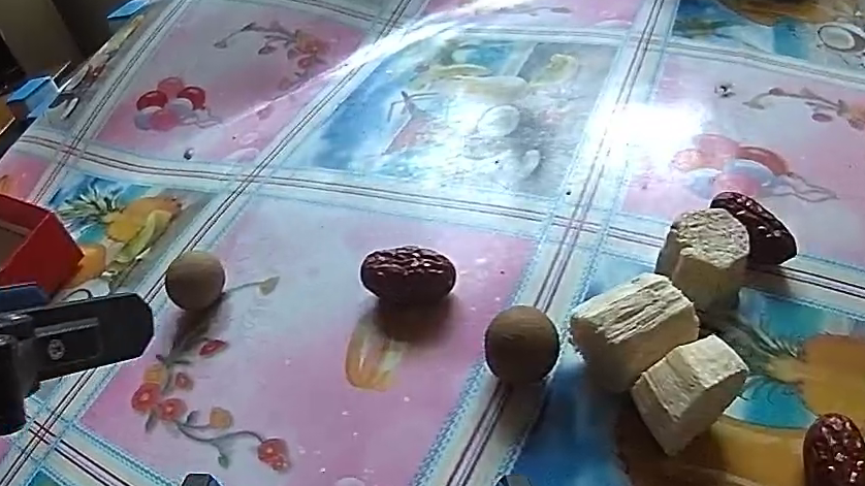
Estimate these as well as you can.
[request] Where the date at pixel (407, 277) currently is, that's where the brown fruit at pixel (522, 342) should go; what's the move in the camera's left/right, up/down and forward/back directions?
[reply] 2.8 centimetres to the left; 2.0 centimetres up; 3.2 centimetres forward
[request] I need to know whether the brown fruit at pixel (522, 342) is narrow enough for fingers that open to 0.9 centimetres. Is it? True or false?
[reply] false
